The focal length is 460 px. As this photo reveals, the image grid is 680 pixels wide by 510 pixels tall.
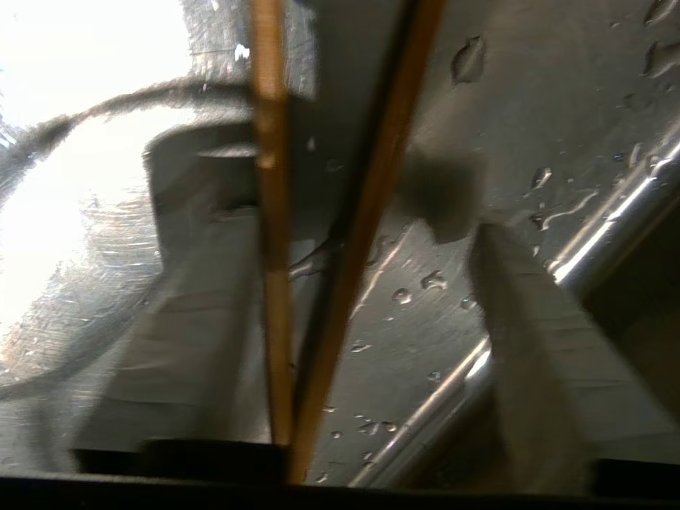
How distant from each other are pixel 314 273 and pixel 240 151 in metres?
0.042

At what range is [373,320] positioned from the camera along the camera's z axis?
0.148 meters

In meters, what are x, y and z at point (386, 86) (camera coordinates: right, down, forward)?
(0.012, -0.043, 0.118)

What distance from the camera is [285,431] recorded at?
0.505ft

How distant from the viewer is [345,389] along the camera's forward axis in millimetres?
158

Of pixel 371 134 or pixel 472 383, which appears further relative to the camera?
pixel 472 383

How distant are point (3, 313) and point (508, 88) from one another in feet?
0.490

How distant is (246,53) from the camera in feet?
0.350

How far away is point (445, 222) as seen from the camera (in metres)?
0.139

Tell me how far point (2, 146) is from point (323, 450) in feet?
0.454

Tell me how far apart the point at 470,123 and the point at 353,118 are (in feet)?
0.109

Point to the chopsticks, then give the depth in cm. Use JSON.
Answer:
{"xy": [271, 212], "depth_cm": 12.1}

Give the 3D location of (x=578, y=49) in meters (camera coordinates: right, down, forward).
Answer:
(0.064, -0.056, 0.125)

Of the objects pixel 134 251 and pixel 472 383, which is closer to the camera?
pixel 134 251

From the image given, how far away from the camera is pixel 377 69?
0.378 feet

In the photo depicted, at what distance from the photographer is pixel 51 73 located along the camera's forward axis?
9.8 cm

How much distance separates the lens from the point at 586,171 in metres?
0.143

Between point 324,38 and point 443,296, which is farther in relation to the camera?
point 443,296
